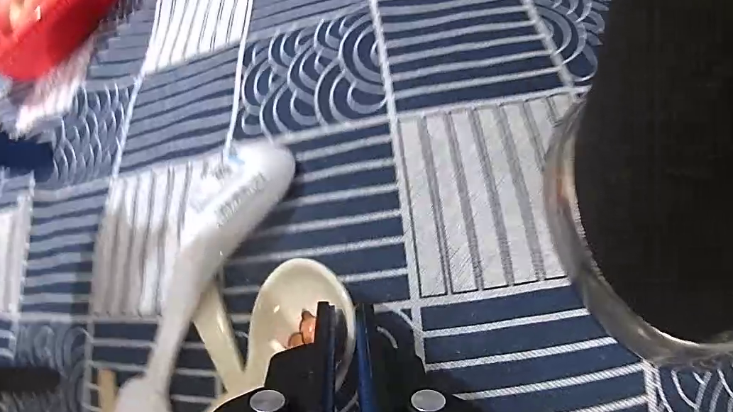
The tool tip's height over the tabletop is 1.6 cm.
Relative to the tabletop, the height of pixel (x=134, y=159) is 0.0 cm.
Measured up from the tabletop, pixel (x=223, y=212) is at 2.0 cm.
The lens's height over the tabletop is 14.3 cm.
